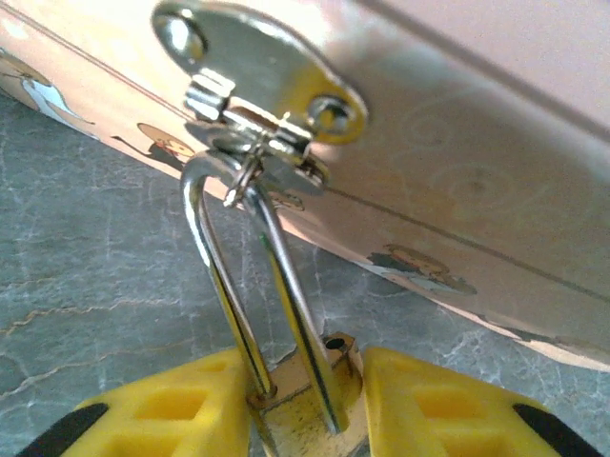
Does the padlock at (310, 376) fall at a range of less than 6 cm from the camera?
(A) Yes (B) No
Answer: (B)
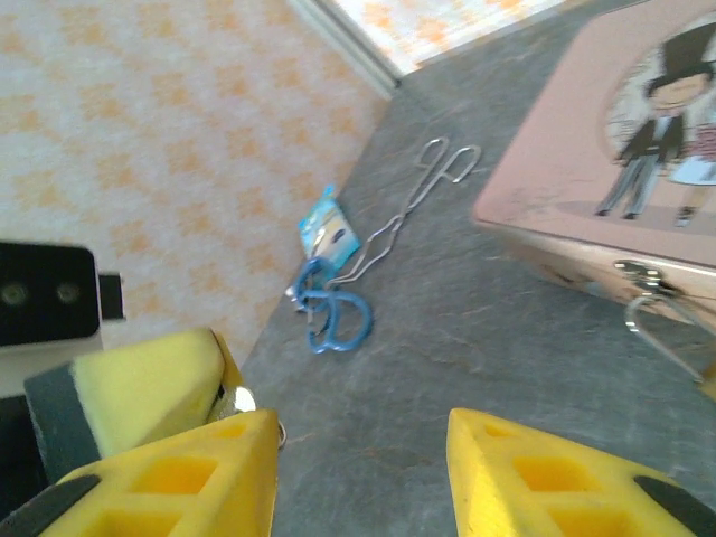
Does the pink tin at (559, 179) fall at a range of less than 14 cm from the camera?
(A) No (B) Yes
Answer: (A)
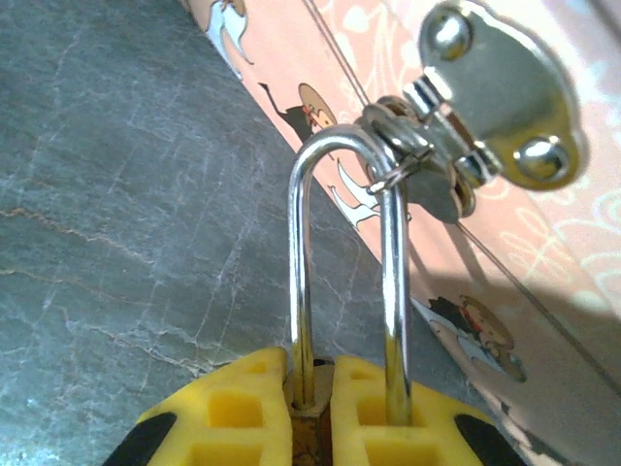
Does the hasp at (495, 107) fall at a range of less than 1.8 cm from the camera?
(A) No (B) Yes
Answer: (A)
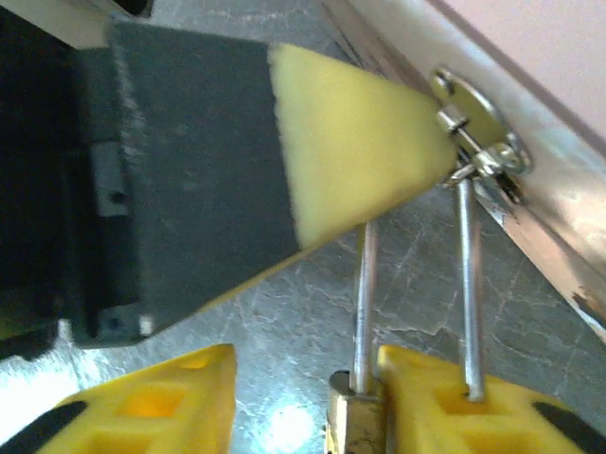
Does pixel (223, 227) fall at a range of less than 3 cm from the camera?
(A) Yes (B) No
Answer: (B)
